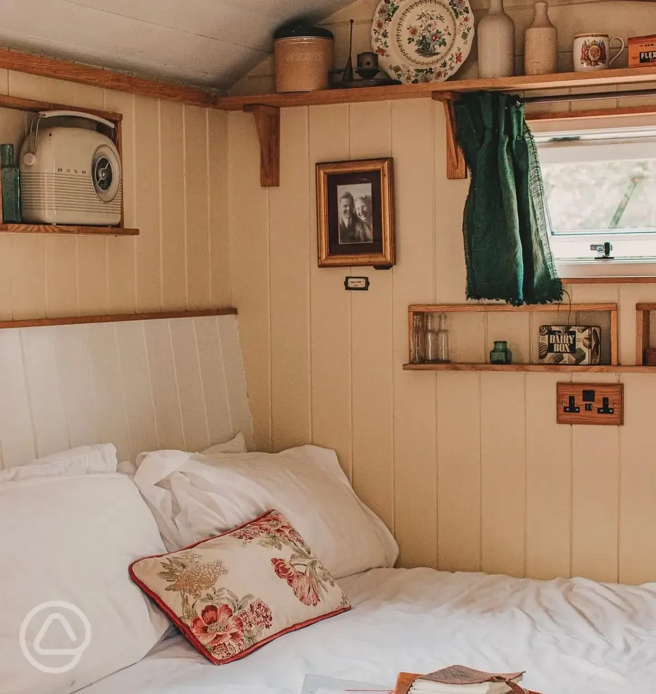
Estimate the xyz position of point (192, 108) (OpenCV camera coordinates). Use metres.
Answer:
(-0.44, -0.78, 3.03)

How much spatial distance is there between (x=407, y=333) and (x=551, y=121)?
79 centimetres

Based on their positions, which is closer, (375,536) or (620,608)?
(620,608)

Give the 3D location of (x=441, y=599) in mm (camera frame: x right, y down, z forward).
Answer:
(312, 694, 2555)

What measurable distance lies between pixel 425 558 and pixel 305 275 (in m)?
1.01

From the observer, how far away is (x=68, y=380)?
249 cm

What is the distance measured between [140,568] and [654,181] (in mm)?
1849

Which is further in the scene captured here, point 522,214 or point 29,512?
point 522,214

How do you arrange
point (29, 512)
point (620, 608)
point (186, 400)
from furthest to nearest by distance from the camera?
point (186, 400)
point (620, 608)
point (29, 512)

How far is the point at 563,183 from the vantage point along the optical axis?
113 inches

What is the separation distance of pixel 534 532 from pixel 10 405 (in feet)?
5.25

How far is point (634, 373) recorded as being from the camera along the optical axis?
9.05 ft

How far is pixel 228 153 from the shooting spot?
3.21 metres

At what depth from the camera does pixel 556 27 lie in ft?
9.14

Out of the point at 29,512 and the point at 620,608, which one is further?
the point at 620,608

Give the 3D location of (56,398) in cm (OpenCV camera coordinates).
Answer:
(-71, 14, 245)

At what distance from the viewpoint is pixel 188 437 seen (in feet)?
9.59

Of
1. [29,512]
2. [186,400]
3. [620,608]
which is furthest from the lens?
[186,400]

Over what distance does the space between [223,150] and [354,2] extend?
653 millimetres

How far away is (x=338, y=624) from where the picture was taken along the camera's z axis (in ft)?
7.60

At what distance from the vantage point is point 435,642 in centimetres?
221

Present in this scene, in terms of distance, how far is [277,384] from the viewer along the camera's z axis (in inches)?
126

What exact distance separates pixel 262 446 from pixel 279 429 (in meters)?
0.09
